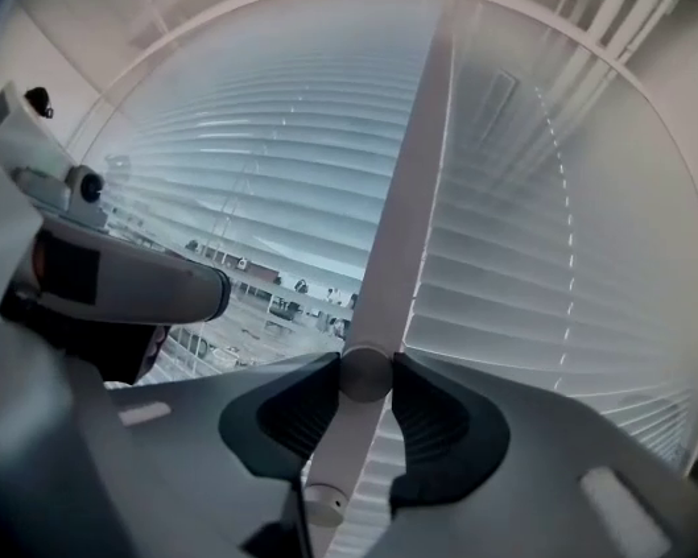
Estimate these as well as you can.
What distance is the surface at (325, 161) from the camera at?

Roughly 181 millimetres.

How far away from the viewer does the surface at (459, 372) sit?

Roughly 74 millimetres.

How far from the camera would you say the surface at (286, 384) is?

Roughly 73 millimetres.

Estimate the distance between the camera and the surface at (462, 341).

Roughly 139 millimetres.

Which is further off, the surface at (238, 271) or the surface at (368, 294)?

The surface at (238, 271).

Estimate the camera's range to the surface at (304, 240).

Roughly 171 millimetres.

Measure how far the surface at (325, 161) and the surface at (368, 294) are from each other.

Roughly 147 millimetres.

